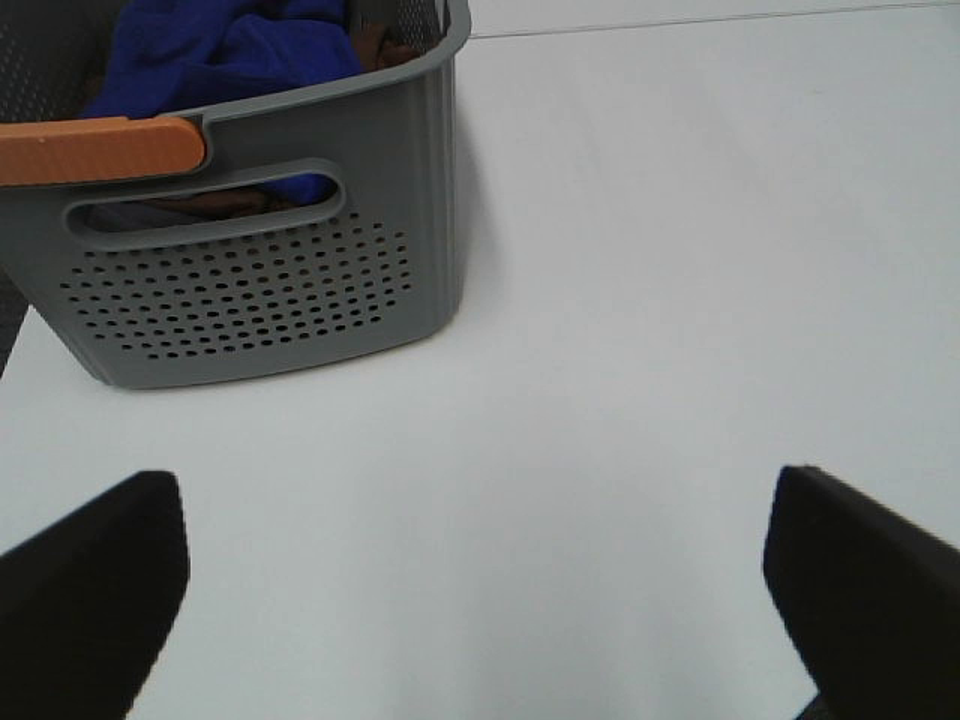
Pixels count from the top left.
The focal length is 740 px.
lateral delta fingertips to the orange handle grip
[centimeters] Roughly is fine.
Left by 15 cm.

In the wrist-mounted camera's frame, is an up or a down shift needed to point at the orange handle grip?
Up.

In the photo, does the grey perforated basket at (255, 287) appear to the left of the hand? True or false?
True.

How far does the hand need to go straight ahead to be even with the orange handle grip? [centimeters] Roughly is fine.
20 cm.

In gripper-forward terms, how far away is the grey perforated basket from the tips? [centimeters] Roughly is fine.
26 cm.

